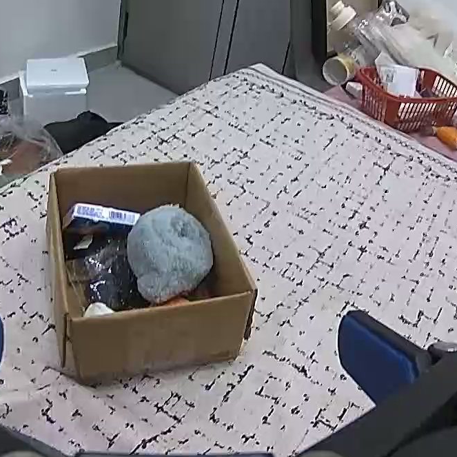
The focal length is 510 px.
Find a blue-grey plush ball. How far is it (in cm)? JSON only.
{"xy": [168, 241], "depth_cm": 45.9}
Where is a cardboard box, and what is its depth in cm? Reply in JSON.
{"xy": [126, 343], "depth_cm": 40.0}
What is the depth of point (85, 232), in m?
0.535
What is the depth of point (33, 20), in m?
1.591
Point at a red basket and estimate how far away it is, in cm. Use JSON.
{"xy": [409, 113], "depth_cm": 85.6}
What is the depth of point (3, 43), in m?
1.548
